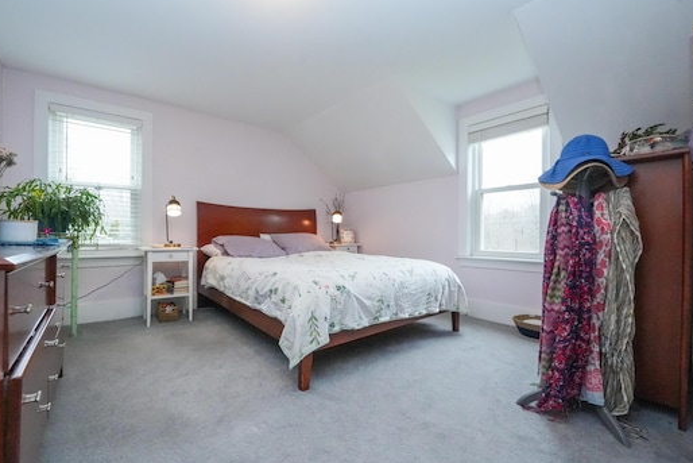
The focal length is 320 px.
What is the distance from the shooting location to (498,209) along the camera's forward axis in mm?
3647

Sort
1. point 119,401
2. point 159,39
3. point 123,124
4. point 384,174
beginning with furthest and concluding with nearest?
point 384,174 → point 123,124 → point 159,39 → point 119,401

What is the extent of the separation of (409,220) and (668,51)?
268cm

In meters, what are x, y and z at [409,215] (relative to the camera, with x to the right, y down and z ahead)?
(0.81, -0.21, 4.39)

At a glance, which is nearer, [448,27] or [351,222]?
[448,27]

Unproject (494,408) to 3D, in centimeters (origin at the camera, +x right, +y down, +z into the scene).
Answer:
(78, 95, 178)

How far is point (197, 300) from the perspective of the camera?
3.72 metres

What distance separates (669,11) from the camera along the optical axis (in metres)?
2.06

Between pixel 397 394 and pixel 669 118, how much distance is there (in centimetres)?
263

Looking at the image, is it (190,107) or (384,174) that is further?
(384,174)

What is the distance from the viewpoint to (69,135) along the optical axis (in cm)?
304

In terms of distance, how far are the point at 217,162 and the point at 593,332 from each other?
391cm

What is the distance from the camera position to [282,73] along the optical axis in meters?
2.99

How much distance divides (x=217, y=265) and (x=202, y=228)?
800 mm

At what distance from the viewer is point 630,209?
1.73 m

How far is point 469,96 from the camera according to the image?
143 inches

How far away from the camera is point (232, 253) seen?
11.3 feet

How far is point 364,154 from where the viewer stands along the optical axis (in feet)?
14.3

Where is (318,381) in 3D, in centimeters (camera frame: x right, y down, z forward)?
(-18, 94, 201)

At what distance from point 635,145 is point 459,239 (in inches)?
78.2

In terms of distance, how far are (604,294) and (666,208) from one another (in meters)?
0.53

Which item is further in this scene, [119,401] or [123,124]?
[123,124]

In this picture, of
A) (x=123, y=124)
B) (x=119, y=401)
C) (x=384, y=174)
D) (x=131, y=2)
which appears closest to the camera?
(x=119, y=401)
